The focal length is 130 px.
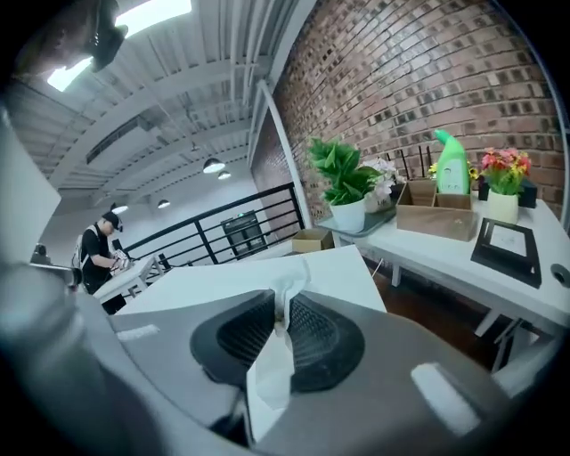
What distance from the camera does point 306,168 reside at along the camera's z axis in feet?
5.10

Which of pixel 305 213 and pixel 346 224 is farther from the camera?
pixel 305 213

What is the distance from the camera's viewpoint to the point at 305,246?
1419 mm

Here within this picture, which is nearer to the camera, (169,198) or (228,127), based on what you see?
(228,127)

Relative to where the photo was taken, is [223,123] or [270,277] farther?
[223,123]

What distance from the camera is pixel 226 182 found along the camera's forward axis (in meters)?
5.41

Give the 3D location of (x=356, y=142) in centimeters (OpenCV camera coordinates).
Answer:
(52.2, -54.4, 79.3)

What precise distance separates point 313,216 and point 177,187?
5686 mm

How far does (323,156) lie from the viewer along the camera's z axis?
0.991 ft

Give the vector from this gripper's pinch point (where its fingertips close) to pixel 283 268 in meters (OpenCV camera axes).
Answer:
(0.009, 0.072, 0.219)

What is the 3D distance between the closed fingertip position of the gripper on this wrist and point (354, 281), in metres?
0.18

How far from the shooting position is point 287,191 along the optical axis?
2545 millimetres

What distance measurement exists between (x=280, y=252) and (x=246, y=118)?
120.89 inches

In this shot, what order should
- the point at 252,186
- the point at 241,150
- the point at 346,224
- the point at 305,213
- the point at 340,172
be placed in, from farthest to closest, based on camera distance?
the point at 252,186 > the point at 241,150 > the point at 305,213 > the point at 346,224 > the point at 340,172

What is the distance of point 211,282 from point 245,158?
6157mm

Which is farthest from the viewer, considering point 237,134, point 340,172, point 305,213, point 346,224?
point 237,134

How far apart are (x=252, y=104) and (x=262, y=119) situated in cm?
36.6

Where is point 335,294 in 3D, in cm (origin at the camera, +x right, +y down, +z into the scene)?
(8.8, 12.6, 19.7)

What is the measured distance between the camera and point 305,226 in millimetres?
1922

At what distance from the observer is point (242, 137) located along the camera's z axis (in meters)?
3.66

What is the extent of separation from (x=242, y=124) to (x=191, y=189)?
3758 mm

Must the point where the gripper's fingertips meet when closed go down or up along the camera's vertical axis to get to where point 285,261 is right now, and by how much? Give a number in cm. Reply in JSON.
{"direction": "down", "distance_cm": 6.4}

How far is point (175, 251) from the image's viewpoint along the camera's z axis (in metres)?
4.09

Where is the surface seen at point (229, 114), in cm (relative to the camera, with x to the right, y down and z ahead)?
(-114.6, -224.7, 230.9)

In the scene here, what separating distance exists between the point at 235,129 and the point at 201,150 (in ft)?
4.54

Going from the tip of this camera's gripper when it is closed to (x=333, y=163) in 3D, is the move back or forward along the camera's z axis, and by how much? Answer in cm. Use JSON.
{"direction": "forward", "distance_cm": 18.9}

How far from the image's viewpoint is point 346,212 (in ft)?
1.09
